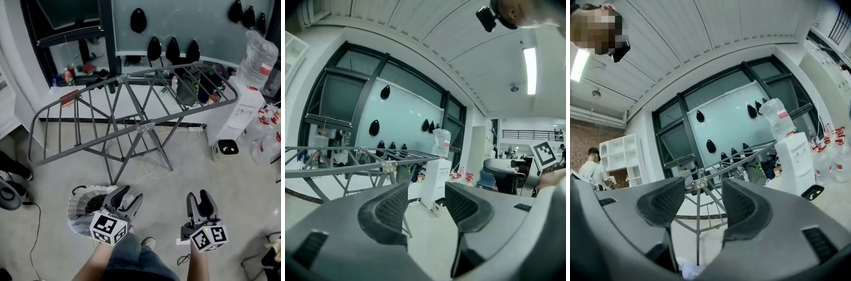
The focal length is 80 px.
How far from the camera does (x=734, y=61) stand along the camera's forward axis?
4.313ft

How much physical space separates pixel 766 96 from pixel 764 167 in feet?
4.031

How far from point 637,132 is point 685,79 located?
5.561 feet

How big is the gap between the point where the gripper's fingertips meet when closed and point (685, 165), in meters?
1.817

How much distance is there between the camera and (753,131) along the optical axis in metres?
1.343

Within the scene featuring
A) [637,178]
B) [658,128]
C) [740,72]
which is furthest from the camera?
[658,128]

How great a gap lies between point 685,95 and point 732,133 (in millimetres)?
1411

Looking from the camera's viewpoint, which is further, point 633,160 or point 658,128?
point 658,128

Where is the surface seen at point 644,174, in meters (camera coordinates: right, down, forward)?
(-1.301, 0.701, 1.314)

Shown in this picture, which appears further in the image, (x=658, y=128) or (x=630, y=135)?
(x=658, y=128)

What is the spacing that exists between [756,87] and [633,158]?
2.884 m

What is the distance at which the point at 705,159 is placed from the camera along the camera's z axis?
59.90 inches

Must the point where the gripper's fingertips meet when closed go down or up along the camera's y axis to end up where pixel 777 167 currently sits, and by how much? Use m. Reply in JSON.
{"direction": "down", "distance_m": 0.338}

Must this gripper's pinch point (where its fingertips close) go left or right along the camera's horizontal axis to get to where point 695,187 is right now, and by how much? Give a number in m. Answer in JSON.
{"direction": "left", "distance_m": 0.058}

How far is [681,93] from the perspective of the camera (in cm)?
172.1

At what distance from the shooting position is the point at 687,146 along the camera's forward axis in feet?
5.723

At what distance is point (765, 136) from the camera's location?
4.222ft

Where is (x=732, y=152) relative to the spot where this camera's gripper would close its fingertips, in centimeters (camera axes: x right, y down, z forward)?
(38.9, 15.9, 126.4)

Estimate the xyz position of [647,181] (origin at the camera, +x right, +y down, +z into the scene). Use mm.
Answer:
(-1260, 856, 1325)

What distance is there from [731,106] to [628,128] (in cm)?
293.0

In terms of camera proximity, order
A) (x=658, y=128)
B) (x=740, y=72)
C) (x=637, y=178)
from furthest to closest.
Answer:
(x=658, y=128), (x=740, y=72), (x=637, y=178)

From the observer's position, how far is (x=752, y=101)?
53.70 inches

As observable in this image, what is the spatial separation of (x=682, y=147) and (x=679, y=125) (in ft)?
1.614

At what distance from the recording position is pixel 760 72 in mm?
1397

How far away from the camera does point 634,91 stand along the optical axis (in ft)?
4.227

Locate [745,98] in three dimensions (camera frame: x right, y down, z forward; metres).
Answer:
(0.650, -0.759, 1.404)

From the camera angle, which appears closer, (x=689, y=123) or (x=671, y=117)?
(x=689, y=123)
